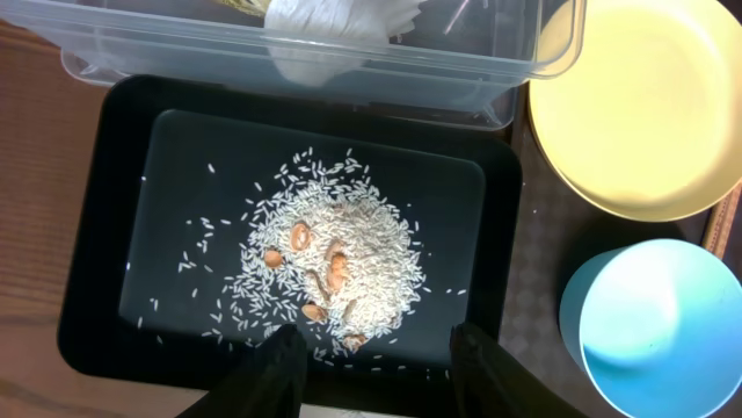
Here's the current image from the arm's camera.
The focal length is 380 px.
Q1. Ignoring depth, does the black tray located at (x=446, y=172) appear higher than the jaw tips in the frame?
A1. yes

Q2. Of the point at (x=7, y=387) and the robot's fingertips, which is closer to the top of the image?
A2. the robot's fingertips

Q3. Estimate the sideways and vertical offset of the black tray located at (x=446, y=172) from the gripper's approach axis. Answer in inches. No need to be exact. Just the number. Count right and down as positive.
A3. [2, 1]

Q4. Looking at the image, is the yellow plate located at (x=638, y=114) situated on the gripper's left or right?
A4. right

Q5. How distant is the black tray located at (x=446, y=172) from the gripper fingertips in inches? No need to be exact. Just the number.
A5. 8

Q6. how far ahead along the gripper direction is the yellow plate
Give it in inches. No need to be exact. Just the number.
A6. 9

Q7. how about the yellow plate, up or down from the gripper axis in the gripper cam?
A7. up

